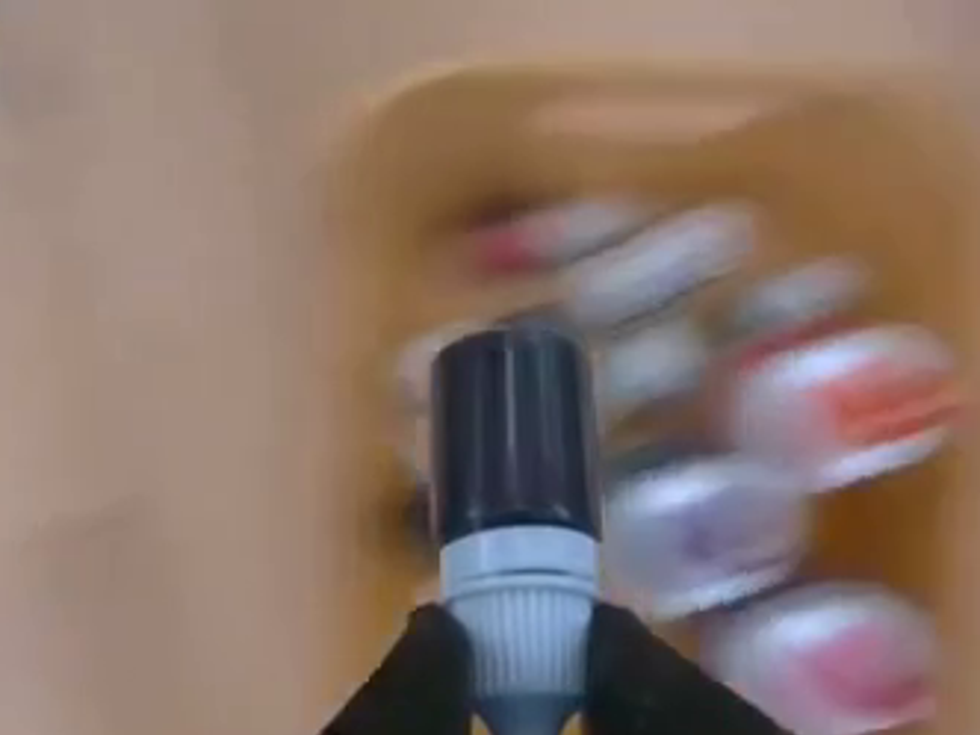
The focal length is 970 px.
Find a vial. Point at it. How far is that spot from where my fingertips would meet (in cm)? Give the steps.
Where the fingertips would meet: at (511, 672), depth ≈ 10.9 cm
Vial: at (512, 470), depth ≈ 10.7 cm
Forward = object depth - fingertip depth = 10.7 - 10.9 = -0.2 cm
Right of the fingertips ≈ 0.0 cm
Down from the fingertips ≈ -2.3 cm
Total distance = √(forward² + right² + down²) = √((-0.2)² + 0.0² + (-2.3)²) = 2.3 cm
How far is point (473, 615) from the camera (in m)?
0.101
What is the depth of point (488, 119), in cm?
26.7
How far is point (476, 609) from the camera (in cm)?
10.1
